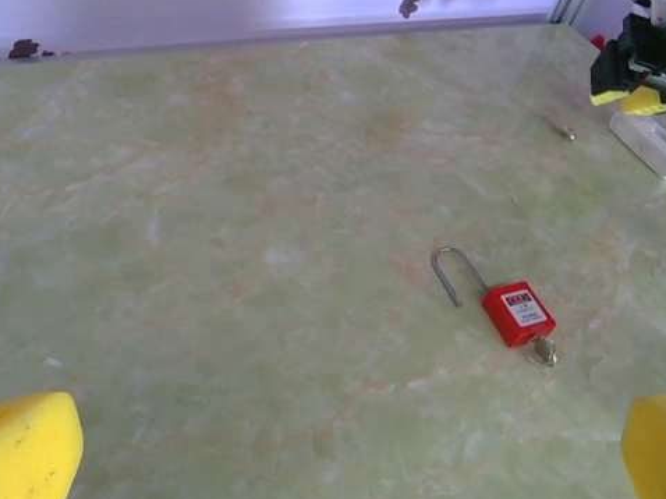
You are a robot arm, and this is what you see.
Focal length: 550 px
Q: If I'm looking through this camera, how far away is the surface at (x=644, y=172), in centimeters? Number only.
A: 62.6
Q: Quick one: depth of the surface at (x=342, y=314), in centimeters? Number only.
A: 42.6
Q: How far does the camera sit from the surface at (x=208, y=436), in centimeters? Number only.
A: 35.0
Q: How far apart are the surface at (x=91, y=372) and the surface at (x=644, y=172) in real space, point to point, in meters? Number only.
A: 0.609
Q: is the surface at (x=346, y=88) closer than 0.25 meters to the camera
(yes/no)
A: no
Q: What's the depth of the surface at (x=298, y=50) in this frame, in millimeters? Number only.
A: 654
